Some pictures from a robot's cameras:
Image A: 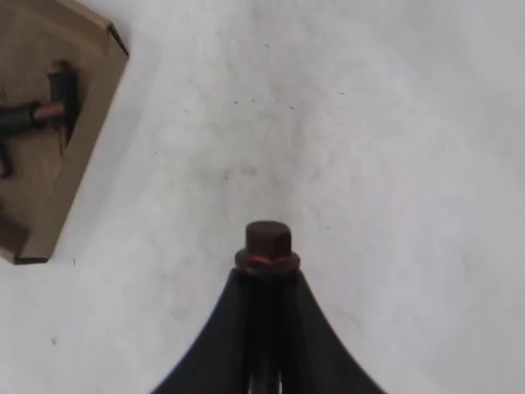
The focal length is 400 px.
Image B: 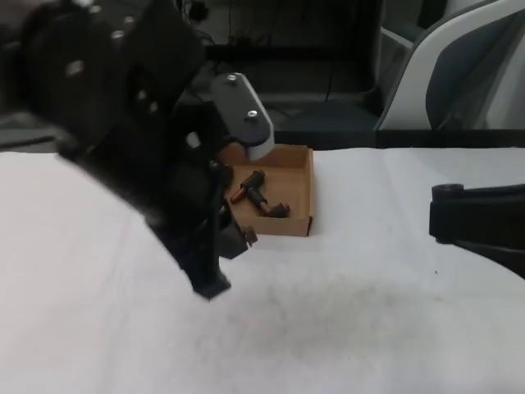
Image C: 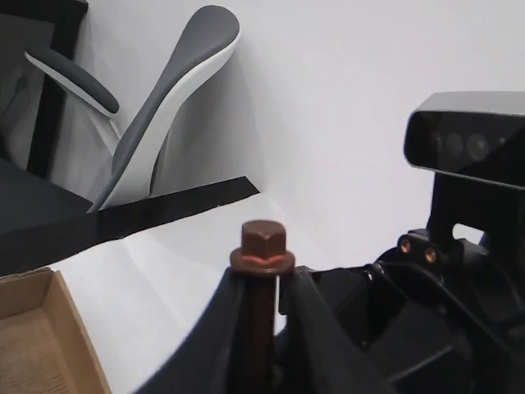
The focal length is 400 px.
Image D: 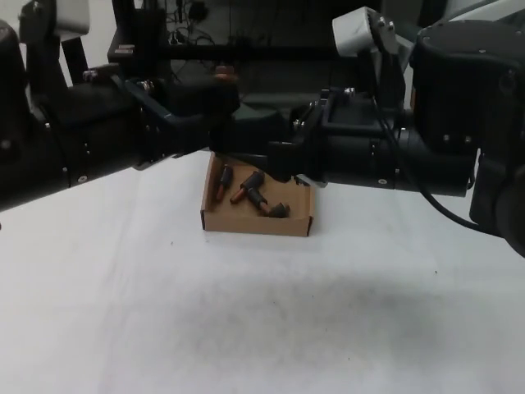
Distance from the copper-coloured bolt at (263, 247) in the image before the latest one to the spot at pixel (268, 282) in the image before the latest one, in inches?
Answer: 0.4 inches.
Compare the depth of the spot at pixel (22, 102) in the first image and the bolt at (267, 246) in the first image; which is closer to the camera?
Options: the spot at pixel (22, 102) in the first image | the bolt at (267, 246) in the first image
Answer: the bolt at (267, 246) in the first image
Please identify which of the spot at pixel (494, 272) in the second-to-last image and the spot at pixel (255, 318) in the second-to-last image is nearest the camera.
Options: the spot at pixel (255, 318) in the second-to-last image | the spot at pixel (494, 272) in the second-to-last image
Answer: the spot at pixel (255, 318) in the second-to-last image
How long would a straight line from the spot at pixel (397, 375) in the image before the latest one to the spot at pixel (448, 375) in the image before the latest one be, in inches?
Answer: 0.7 inches.
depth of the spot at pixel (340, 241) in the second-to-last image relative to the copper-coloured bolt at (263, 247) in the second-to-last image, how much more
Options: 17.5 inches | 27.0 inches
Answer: 17.5 inches
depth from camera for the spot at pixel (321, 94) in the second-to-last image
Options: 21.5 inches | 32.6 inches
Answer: 21.5 inches
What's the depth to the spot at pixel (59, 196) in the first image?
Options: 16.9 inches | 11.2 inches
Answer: 11.2 inches
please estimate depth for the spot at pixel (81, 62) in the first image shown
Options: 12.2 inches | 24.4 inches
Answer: 12.2 inches
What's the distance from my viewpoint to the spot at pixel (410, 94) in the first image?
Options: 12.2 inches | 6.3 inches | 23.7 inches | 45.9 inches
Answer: 12.2 inches
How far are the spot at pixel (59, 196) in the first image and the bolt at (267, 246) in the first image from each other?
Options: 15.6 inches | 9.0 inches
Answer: 9.0 inches
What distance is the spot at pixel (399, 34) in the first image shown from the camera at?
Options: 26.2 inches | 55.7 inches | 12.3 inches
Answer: 12.3 inches
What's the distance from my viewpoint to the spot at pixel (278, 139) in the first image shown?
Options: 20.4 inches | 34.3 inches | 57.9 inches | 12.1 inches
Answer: 12.1 inches
